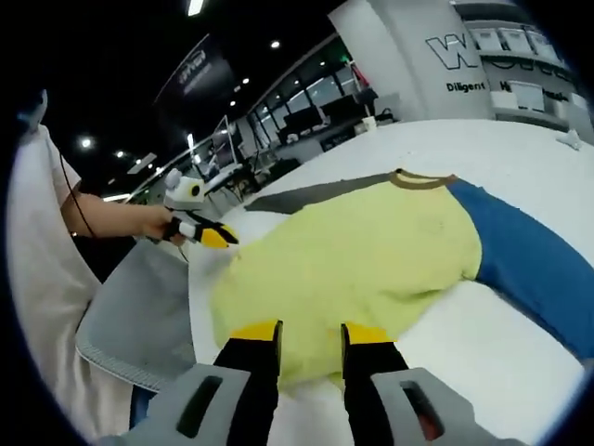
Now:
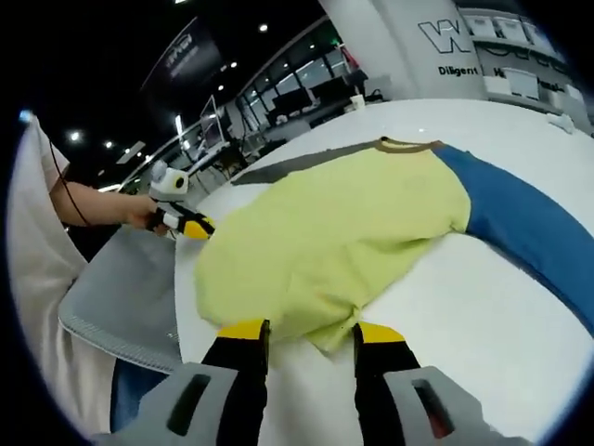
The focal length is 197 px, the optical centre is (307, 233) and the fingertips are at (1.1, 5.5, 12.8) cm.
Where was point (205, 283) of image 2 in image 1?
[222, 312]
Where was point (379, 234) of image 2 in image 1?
[393, 279]
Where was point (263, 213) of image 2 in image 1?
[279, 248]
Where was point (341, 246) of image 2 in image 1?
[356, 290]
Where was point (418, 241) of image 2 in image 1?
[431, 291]
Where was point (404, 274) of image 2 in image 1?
[418, 322]
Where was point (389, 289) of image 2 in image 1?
[403, 335]
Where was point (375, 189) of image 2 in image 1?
[392, 231]
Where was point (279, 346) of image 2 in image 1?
[300, 383]
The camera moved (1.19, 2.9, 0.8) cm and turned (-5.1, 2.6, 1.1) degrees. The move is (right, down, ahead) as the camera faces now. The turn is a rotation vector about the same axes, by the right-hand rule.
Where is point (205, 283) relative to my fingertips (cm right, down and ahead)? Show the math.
In image 1: (222, 312)
Lens distortion: too large to triangulate
Estimated depth ≈ 22.3 cm
Right of the camera ≈ -13.1 cm
Down from the camera ≈ 6.5 cm
Offset = (right, down, depth) - fingertips = (-13.1, 6.5, 22.3) - (1.1, 5.5, 12.8) = (-14.2, 1.0, 9.5) cm
Between the fingers? no
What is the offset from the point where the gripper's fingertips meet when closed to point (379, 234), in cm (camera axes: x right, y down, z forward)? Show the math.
In image 1: (393, 279)
Lens distortion: too large to triangulate
Estimated depth ≈ 16.5 cm
Right of the camera ≈ 6.3 cm
Down from the camera ≈ 0.1 cm
Offset = (right, down, depth) - fingertips = (6.3, 0.1, 16.5) - (1.1, 5.5, 12.8) = (5.2, -5.4, 3.7) cm
Between the fingers? no
